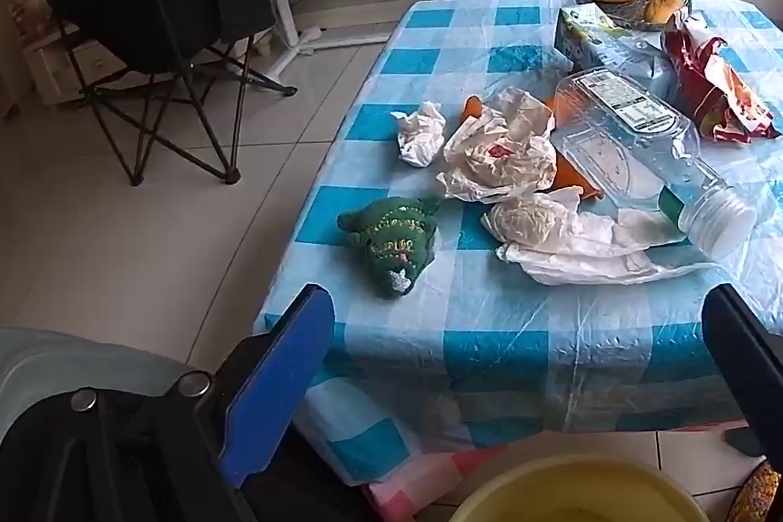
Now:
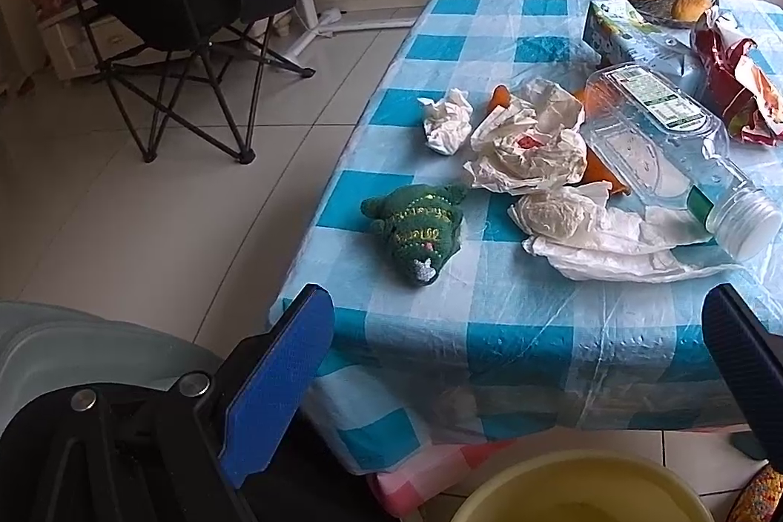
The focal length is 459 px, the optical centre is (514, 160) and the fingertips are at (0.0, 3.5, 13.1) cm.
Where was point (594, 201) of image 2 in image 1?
[565, 206]
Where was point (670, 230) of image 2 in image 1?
[643, 231]
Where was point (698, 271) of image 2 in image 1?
[671, 270]
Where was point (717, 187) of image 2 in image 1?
[688, 186]
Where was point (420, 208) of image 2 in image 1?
[394, 220]
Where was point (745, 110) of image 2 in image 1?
[717, 109]
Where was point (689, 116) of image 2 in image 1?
[658, 117]
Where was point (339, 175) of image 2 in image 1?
[317, 191]
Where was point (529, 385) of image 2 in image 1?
[510, 390]
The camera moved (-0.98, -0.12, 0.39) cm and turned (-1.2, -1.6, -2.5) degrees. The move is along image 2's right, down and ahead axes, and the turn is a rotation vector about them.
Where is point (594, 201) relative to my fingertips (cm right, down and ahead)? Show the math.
In image 1: (565, 206)
Lens distortion: small
With the camera's turn undone = (565, 206) rotated by (1.2, 1.6, 2.5) degrees = (576, 199)
Shift in x = 576 - 594 = -18 px
Pixels from centre = 576 - 514 = 62 px
Depth = (focal length * move right - pixels from centre * move ahead) / shift = (459 * (-0.98) - 62 * 0.39) / (-18) = (-449.82 - 24.18) / (-18) = -474 / (-18) = 26.3 cm
Right of the camera = (x - centre x) * depth / focal length = (594 - 514) * 26.3 / 459 = 4.6 cm
Down from the camera = (y - centre y) * depth / focal length = (201 - 160) * 26.3 / 459 = 2.3 cm
From the fingertips = (right, down, depth) - fingertips = (4.6, 2.3, 26.3) - (0.0, 3.5, 13.1) = (4.6, -1.2, 13.2) cm
Would closing now pinch that exact spot? no
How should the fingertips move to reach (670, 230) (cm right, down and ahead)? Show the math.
In image 1: (643, 231)
Lens distortion: too large to triangulate
Estimated depth: about 25.7 cm
Right of the camera: about 9.2 cm
Down from the camera: about 4.1 cm
From the fingertips = (right, down, depth) - fingertips = (9.2, 4.1, 25.7) - (0.0, 3.5, 13.1) = (9.2, 0.6, 12.6) cm
Would closing now pinch that exact spot? no
